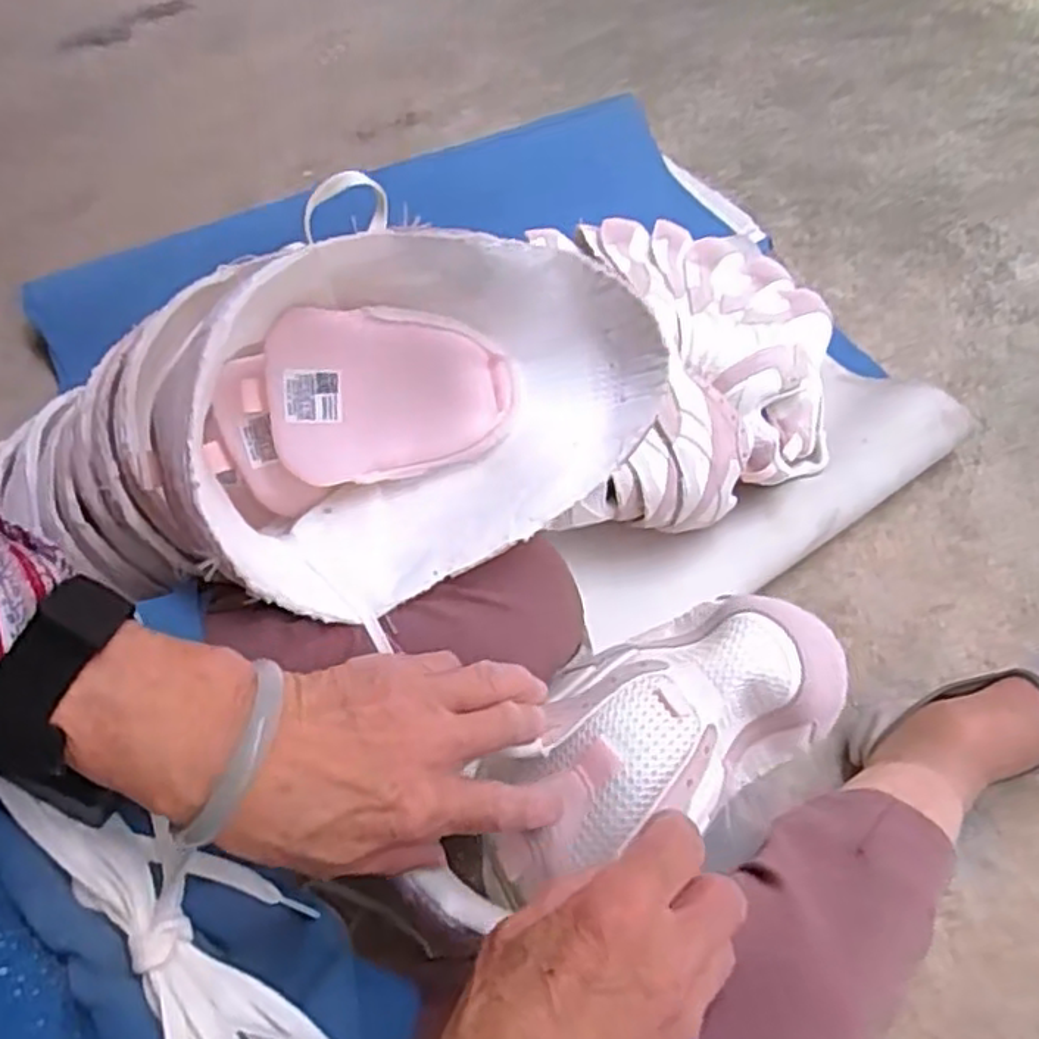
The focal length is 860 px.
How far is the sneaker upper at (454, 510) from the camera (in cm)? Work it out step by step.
Edge pixels: (194, 393), (663, 393)
Actual span ≈ 20.5 cm
Apparent span = 663 - 194 = 469 px
Depth = focal length * actual span / apparent span = 860 * 20.5 / 469 = 37.6 cm
